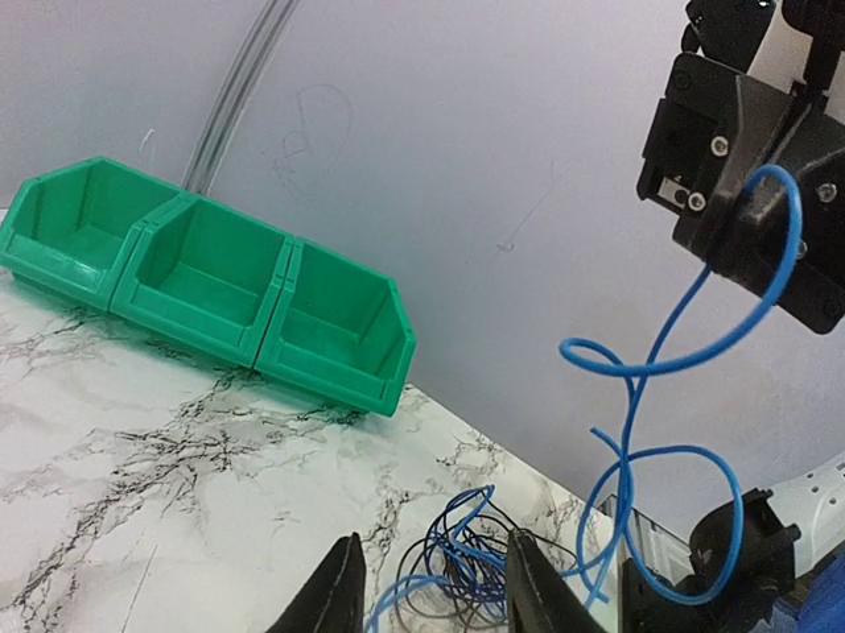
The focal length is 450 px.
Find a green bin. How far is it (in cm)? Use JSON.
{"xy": [338, 342], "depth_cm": 47.3}
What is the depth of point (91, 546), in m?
0.156
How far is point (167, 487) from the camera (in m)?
0.214
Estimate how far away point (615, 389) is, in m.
0.472
